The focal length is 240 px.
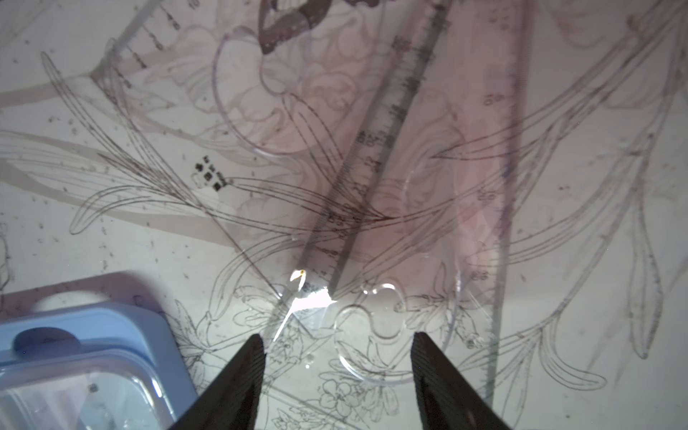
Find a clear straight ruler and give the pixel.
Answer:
[383, 149]

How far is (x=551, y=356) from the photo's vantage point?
0.114m

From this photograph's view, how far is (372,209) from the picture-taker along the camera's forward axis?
0.104 meters

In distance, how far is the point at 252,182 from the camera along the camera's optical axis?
0.341 feet

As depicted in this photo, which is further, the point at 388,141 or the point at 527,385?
the point at 527,385

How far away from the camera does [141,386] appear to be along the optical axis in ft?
0.357

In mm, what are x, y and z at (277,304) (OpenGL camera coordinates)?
(-29, -42, -117)

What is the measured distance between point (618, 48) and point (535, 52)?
2.8 cm

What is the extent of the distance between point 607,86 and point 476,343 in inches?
4.31

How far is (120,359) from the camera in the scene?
0.108 metres

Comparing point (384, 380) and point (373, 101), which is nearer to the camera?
point (373, 101)

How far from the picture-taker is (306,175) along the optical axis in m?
0.102

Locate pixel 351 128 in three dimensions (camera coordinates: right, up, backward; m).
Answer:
(0.005, 0.030, -0.097)

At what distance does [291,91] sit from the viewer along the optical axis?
0.312 ft

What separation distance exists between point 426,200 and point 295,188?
5.6 centimetres

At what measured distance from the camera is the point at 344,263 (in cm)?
11.0

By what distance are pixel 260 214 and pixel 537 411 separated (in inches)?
6.46

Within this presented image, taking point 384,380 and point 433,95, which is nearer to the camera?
point 433,95
